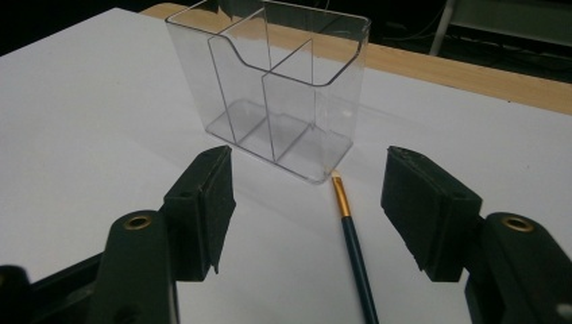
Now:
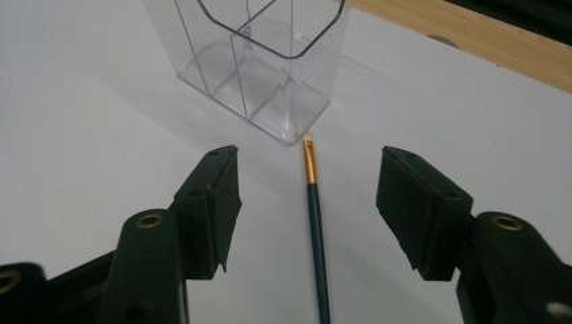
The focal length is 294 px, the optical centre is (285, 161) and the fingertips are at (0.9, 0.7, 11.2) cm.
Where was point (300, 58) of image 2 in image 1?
[328, 86]
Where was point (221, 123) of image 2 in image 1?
[249, 168]
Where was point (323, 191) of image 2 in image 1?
[357, 223]
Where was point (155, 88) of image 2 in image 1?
[185, 143]
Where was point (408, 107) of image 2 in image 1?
[430, 142]
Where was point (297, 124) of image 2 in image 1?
[324, 163]
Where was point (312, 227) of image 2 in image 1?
[352, 260]
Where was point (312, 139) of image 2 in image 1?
[340, 176]
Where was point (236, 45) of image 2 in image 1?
[268, 86]
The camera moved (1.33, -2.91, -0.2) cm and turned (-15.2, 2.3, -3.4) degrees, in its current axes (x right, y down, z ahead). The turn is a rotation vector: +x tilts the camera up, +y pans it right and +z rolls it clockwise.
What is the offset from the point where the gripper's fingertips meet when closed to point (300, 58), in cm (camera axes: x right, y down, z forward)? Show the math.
Match in image 1: (328, 86)
Lens distortion: small
Without the rotation = (328, 86) rotated by (15.2, -2.3, 3.4) degrees = (327, -2)
Shift in y = -2 − 58 = -60 px
Pixels from centre = -2 − 161 = -163 px
Depth = (focal length × move down − pixels from centre × move ahead) ÷ shift = (294 × (-2.91) − (-163) × (-0.2)) ÷ (-60) = (-855.54 − 32.6) ÷ (-60) = -888.14 ÷ (-60) = 14.8 cm
Right of the camera = (x − centre x) × depth ÷ focal length = (300 − 285) × 14.8 ÷ 294 = 0.8 cm
Down from the camera = (y − centre y) × depth ÷ focal length = (58 − 161) × 14.8 ÷ 294 = -5.2 cm
Offset = (right, down, depth) − fingertips = (0.8, -5.2, 14.8) − (0.9, 0.7, 11.2) = (-0.1, -5.9, 3.6) cm
If I closed now, would that point be between the fingertips? no
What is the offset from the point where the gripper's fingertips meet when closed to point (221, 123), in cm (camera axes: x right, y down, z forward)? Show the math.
Match in image 1: (249, 168)
Lens distortion: small
Without the rotation = (249, 168) rotated by (15.2, -2.3, 3.4) degrees = (238, 86)
Shift in y = 86 − 123 = -37 px
Pixels from centre = 86 − 161 = -75 px
Depth = (focal length × move down − pixels from centre × move ahead) ÷ shift = (294 × (-2.91) − (-75) × (-0.2)) ÷ (-37) = (-855.54 − 15) ÷ (-37) = -870.54 ÷ (-37) = 23.5 cm
Right of the camera = (x − centre x) × depth ÷ focal length = (221 − 285) × 23.5 ÷ 294 = -5.1 cm
Down from the camera = (y − centre y) × depth ÷ focal length = (123 − 161) × 23.5 ÷ 294 = -3.0 cm
Offset = (right, down, depth) − fingertips = (-5.1, -3.0, 23.5) − (0.9, 0.7, 11.2) = (-6.0, -3.7, 12.3) cm
If I closed now, would that point be between the fingertips? no
